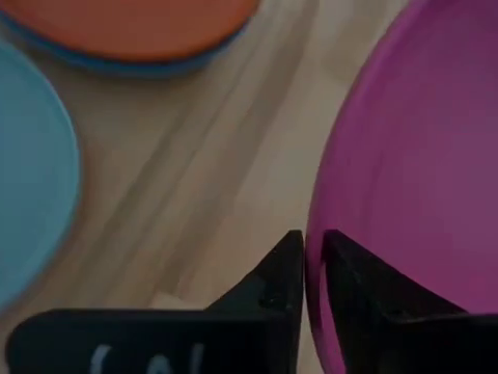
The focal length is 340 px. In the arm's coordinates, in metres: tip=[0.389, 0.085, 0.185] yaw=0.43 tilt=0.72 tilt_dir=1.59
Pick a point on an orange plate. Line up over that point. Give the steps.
Orange plate: at (126, 30)
Where the gripper would land: (226, 277)
Error right in the image: about -0.087 m
Error up in the image: about 0.146 m
Image right, in the arm's axes = (cos(yaw), sin(yaw)) = (cos(0.43), sin(0.43)) = (0.909, 0.417)
Image up, in the arm's axes = (-sin(yaw), cos(yaw)) = (-0.417, 0.909)
Move = error right * image right + error up * image up = -0.087 * (0.909, 0.417) + 0.146 * (-0.417, 0.909) = (-0.140, 0.096) m
Goal = tip + move = (0.389, 0.085) + (-0.140, 0.096) = (0.249, 0.181) m
Length of the move = sqrt((-0.140)^2 + 0.096^2) = 0.170 m
Already lined up (within 0.02 m)? 0.170 >= 0.02, so no
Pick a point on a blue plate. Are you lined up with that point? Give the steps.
Blue plate: at (15, 139)
Where the gripper would land: (226, 277)
Error right in the image: about -0.140 m
Error up in the image: about 0.072 m
Image right, in the arm's axes = (cos(yaw), sin(yaw)) = (cos(0.43), sin(0.43)) = (0.909, 0.417)
Image up, in the arm's axes = (-sin(yaw), cos(yaw)) = (-0.417, 0.909)
Move = error right * image right + error up * image up = -0.140 * (0.909, 0.417) + 0.072 * (-0.417, 0.909) = (-0.157, 0.007) m
Goal = tip + move = (0.389, 0.085) + (-0.157, 0.007) = (0.232, 0.092) m
Length of the move = sqrt((-0.157)^2 + 0.007^2) = 0.157 m
Lined up (within 0.02 m)? 0.157 >= 0.02, so no
